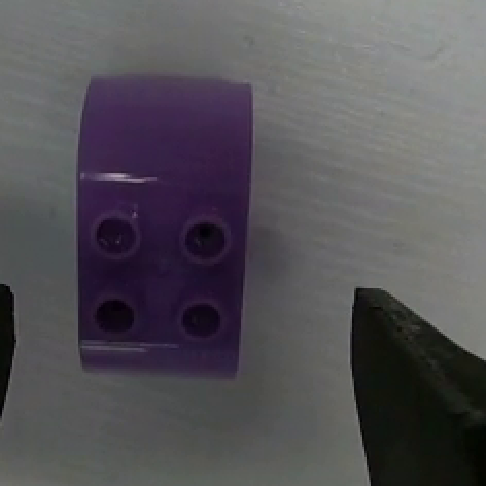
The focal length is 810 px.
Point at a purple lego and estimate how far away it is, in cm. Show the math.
Position in the image: (165, 141)
Endpoints: (153, 370), (169, 76)
Size in the image = √((169 − 153)² + (370 − 76)²) = 294 px
Physical size ≈ 5.7 cm
Distance = focal length × physical size ÷ size in the image = 810 × 5.7 ÷ 294 = 15.7 cm
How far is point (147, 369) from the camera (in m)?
0.162
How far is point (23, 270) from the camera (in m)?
0.194
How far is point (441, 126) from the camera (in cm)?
18.1
